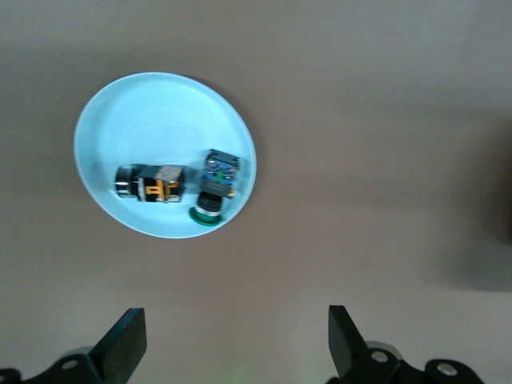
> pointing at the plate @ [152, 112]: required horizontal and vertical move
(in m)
left: 0.098 m; up: 0.133 m
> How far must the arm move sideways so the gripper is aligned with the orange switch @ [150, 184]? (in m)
left: 0.099 m
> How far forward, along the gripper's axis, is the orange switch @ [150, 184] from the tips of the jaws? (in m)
about 0.156 m
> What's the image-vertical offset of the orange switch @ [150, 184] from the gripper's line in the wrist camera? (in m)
up: 0.060 m
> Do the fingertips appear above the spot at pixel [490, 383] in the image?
yes
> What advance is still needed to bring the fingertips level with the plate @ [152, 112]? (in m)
about 0.164 m
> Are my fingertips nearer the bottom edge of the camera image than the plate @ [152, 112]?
yes
